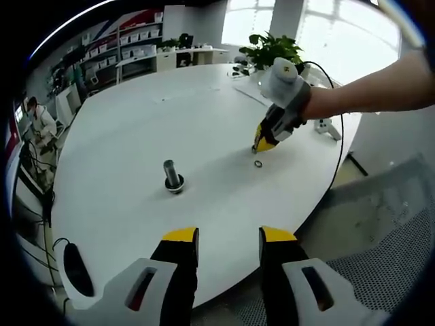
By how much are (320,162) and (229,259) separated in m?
0.355

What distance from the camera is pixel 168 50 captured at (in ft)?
7.737

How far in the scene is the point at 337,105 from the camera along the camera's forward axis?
17.9 centimetres

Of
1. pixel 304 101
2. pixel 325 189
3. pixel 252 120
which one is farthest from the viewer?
pixel 252 120

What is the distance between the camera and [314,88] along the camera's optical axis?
19.5 centimetres

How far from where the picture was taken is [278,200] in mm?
267

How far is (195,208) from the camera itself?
24.1 centimetres

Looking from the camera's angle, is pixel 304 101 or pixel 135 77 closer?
pixel 304 101

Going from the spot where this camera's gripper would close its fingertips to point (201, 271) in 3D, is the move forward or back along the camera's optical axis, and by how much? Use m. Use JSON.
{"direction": "forward", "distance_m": 0.048}

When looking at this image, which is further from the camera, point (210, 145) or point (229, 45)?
point (229, 45)

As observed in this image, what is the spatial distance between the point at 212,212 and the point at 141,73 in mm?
5491

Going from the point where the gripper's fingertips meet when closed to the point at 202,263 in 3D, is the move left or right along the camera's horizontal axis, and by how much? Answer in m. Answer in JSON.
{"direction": "left", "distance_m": 0.033}

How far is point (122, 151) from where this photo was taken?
1.002 feet

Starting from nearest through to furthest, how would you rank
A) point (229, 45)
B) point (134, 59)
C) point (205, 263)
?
1. point (205, 263)
2. point (134, 59)
3. point (229, 45)

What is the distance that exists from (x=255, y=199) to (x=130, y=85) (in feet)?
3.080

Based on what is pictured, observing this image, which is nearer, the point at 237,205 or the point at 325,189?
the point at 237,205

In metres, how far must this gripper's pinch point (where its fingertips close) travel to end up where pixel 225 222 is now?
0.116

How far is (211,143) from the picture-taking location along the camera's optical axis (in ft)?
1.152

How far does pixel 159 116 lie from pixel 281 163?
1.288 ft

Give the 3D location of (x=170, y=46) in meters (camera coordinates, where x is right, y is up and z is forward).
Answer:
(-1.278, 2.747, 2.312)

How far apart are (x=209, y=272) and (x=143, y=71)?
5642 millimetres

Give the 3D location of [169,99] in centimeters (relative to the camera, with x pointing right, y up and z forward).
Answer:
(-22.5, 26.1, 50.2)

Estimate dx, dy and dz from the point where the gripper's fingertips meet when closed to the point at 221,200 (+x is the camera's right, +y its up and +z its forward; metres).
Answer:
(-0.006, -0.015, 0.132)

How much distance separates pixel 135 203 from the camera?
8.95 inches

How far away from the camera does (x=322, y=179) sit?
1.035 ft

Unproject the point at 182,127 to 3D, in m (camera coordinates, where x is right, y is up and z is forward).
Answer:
(-0.124, 0.106, 0.384)

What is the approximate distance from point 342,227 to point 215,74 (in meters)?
1.418
